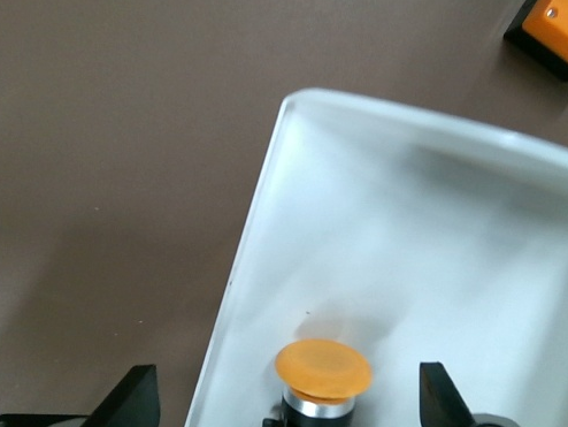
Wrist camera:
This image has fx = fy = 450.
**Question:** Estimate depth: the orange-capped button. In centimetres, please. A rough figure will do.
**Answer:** ~17 cm

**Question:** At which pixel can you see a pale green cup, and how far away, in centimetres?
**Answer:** No pale green cup visible

